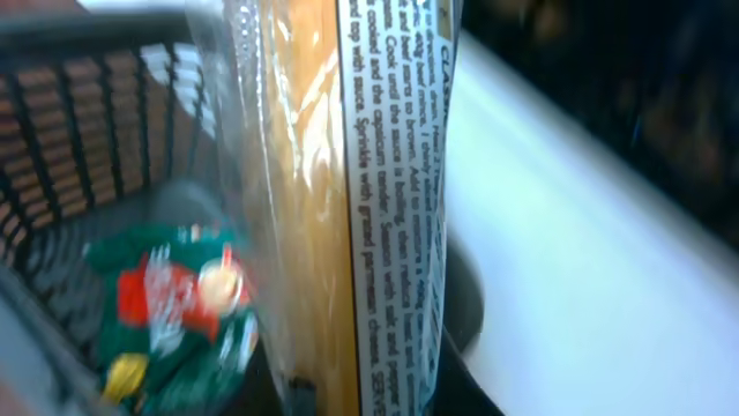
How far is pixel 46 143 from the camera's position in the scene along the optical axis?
0.37 metres

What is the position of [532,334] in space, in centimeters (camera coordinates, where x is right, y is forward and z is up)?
(21.9, 48.9, -16.8)

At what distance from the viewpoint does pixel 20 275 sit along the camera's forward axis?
408mm

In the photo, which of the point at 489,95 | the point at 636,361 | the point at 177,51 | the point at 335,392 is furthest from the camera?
the point at 489,95

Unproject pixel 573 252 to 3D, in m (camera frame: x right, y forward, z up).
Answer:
(0.248, 0.445, -0.055)

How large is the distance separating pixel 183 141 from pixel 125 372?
27.3 centimetres

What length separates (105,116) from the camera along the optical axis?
0.41 meters

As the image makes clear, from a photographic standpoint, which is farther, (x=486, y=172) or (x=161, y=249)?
(x=486, y=172)

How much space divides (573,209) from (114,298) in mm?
554

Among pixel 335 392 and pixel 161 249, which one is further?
pixel 161 249

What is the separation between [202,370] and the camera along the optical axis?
381mm

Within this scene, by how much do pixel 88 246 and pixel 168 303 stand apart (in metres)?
0.14

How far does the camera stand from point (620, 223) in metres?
0.47

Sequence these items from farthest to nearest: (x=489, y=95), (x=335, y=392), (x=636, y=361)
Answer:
(x=489, y=95) → (x=636, y=361) → (x=335, y=392)

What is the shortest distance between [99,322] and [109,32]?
30.5 centimetres

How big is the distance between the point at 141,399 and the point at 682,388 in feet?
1.89

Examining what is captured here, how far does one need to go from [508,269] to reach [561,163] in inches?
6.49

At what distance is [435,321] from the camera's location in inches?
2.63

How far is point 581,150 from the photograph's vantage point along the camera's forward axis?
21.00 inches

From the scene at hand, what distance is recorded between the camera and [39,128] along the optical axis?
35.8 centimetres

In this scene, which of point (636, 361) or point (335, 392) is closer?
point (335, 392)

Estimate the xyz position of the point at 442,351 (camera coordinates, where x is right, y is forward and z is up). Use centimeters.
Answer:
(1.4, 6.8, -2.6)

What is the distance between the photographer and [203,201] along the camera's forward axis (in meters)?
0.54
